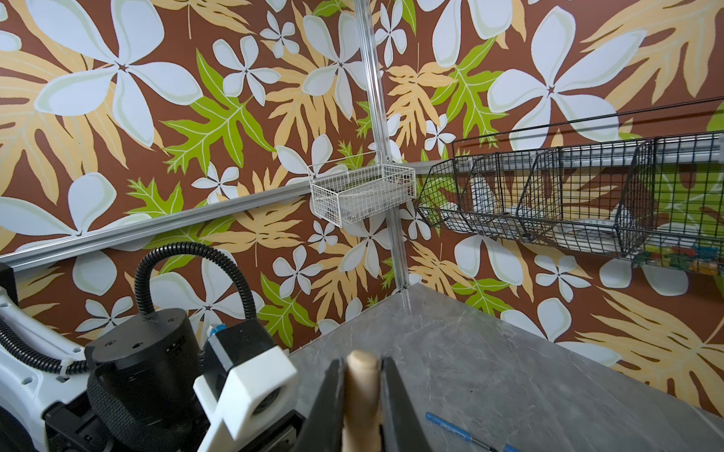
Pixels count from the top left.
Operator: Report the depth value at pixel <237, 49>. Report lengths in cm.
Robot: 60.1 cm
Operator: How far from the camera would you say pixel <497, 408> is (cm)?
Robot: 47.8 cm
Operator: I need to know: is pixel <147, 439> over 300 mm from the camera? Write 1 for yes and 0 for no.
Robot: 0
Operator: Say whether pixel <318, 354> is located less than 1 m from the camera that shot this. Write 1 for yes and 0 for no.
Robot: 1
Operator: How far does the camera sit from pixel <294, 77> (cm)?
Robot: 68.4 cm
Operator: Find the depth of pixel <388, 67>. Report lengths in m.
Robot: 0.760 m
